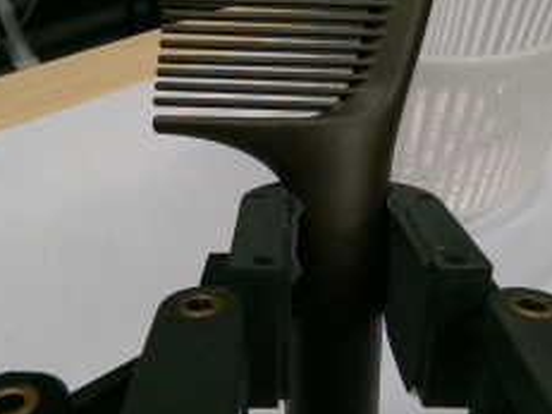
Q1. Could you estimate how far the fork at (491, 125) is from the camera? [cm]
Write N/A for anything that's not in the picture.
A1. N/A

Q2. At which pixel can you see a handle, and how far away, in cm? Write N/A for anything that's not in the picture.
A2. (338, 300), 9.7 cm

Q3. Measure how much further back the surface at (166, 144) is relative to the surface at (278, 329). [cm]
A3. ~21.7 cm

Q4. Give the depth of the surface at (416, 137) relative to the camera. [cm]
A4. ~20.3 cm

